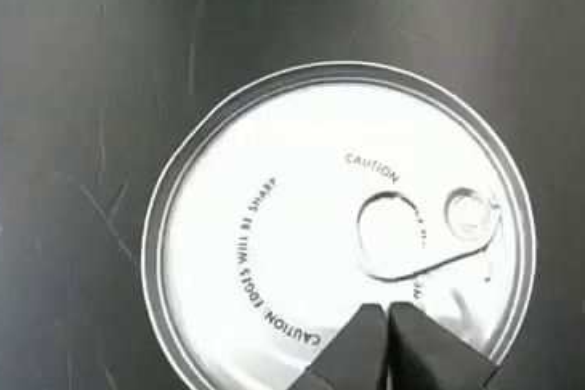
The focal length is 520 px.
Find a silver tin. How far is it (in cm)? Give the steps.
Pixel: (337, 238)
Endpoints: (142, 278), (523, 183)
Span in pixels = √((523 − 142)² + (278 − 183)²) = 393 px
Physical span ≈ 10.9 cm
Depth = focal length × physical span ÷ span in pixels = 520 × 10.9 ÷ 393 = 14.4 cm
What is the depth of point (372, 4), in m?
0.16
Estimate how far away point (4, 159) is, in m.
0.16
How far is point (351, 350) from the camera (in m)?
0.08
